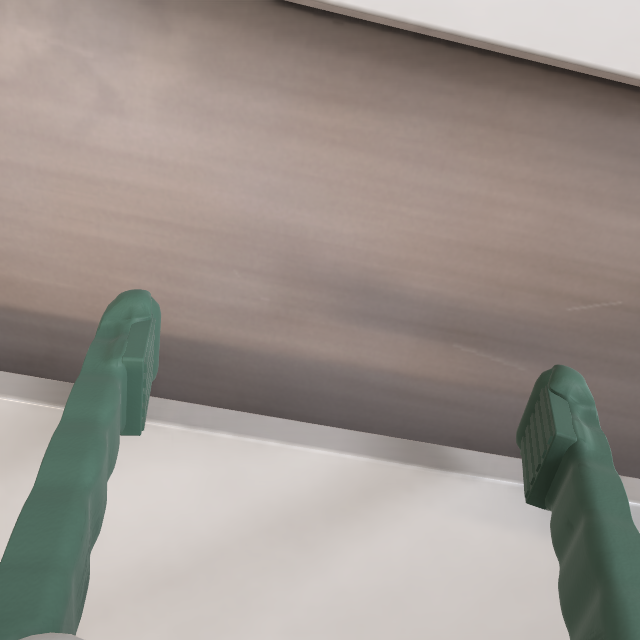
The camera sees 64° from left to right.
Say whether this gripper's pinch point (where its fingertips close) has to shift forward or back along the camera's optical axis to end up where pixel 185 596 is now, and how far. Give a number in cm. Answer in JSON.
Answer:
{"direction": "forward", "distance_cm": 5.8}

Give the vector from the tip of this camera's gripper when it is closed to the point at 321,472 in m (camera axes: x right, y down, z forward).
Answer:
(-0.008, 0.044, 0.026)

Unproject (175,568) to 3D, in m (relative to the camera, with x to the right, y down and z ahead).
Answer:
(-0.064, 0.110, 0.227)

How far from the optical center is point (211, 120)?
238mm

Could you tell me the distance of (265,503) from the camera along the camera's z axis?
0.210 m

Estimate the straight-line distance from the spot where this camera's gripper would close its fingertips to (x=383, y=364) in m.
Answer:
0.110

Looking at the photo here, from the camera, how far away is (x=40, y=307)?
281mm

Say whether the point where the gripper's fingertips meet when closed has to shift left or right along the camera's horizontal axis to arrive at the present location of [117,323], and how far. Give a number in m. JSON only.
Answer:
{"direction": "left", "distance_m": 0.068}

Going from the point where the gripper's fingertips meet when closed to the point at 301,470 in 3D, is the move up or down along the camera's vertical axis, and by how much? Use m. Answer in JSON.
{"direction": "down", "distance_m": 0.043}

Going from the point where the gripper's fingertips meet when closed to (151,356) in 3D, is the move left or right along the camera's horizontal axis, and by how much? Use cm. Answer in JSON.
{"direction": "left", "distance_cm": 5.9}

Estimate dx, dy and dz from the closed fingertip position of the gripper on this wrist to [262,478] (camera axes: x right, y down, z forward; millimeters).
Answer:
(-31, 47, 29)

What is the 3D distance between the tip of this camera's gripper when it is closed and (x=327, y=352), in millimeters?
106

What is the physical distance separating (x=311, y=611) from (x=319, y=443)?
0.090m

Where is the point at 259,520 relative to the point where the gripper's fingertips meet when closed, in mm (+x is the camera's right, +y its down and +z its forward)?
(-34, 67, 38)

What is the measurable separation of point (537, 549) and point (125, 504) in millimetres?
172

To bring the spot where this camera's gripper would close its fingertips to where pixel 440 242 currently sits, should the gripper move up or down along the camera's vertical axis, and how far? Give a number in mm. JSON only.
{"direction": "up", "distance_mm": 55}

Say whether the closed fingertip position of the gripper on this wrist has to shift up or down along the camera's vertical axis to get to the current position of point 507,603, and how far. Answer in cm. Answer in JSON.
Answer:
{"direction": "down", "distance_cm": 10.8}

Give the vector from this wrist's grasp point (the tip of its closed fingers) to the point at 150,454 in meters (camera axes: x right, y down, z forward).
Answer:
(-0.076, 0.037, 0.027)

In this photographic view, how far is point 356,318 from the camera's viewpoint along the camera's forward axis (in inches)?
10.74
